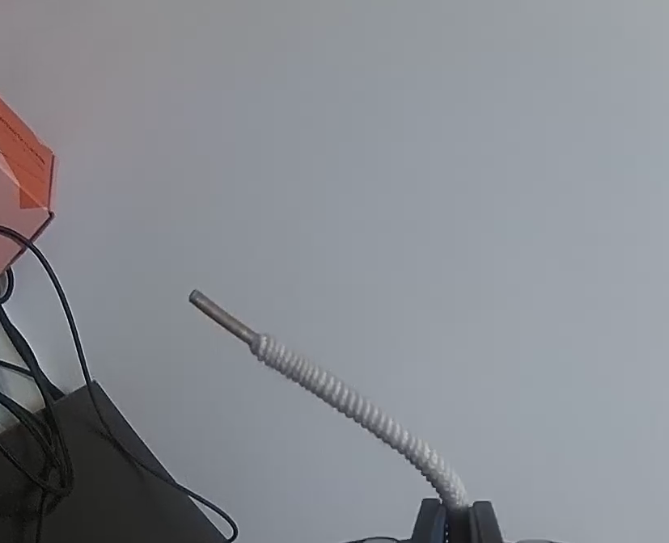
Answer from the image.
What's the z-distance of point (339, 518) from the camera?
43.3 centimeters.
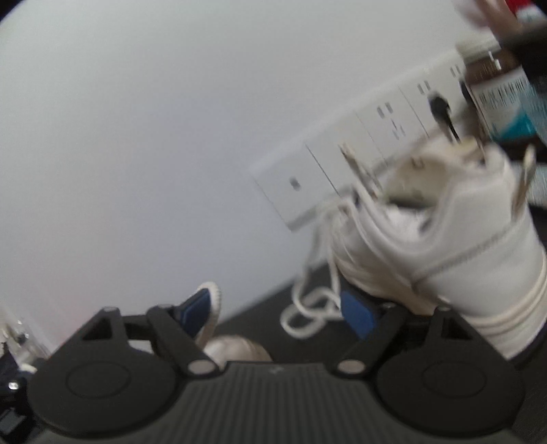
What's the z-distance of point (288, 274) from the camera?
43.4 centimeters.
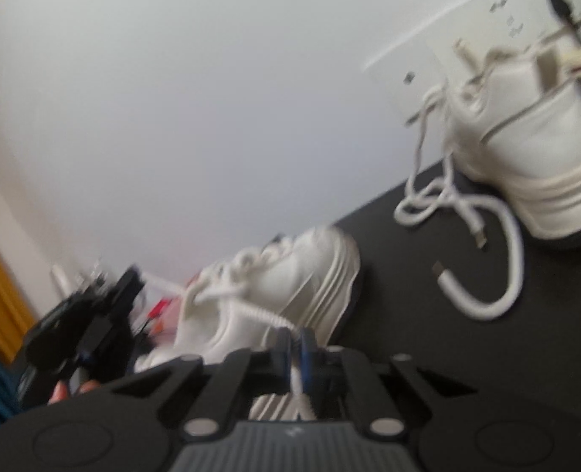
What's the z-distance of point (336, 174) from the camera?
47.2 centimeters.
